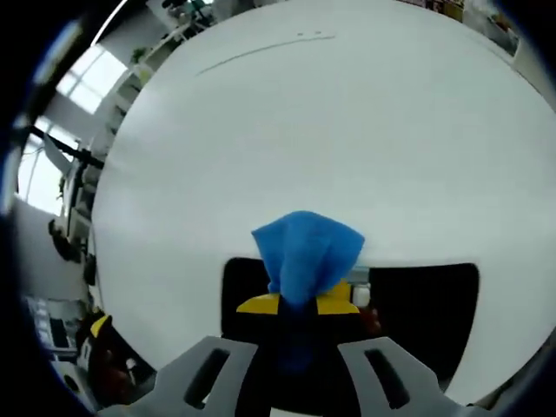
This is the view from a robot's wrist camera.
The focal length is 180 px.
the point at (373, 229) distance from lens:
5 inches
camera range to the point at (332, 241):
4 inches
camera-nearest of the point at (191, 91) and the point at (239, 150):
the point at (239, 150)
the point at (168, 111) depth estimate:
11 inches
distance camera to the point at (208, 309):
6 inches
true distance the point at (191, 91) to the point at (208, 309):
14 inches
